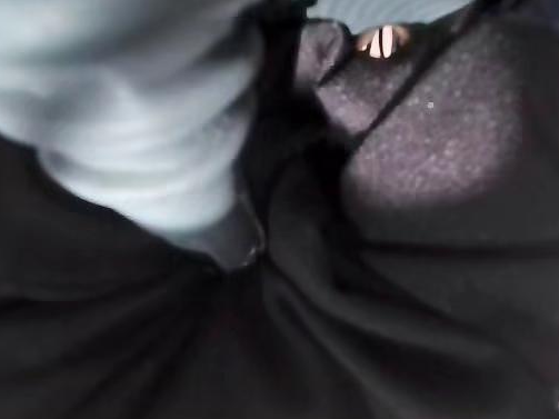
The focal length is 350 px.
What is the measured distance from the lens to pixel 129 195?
0.272ft

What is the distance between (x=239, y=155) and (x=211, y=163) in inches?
0.62

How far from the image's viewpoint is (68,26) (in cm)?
6.7

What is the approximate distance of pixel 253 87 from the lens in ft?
0.26

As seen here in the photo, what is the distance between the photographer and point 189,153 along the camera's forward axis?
0.08 metres

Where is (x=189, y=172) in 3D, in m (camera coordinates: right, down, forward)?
(-0.021, -0.009, 0.084)

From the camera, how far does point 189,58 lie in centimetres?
6.4

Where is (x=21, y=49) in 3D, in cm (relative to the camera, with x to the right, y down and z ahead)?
(-4.8, -3.0, 7.0)

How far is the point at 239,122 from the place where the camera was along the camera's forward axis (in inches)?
3.17

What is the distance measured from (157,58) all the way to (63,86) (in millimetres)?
27

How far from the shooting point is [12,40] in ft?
0.23

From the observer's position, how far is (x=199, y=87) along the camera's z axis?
69mm

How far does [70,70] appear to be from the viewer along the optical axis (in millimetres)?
71

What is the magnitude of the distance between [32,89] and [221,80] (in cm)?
4.2

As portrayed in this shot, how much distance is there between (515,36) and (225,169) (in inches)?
2.72

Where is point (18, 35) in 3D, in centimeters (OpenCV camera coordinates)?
(-4.8, -3.2, 6.7)

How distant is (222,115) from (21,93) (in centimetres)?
4.3

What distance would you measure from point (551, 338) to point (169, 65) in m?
0.11
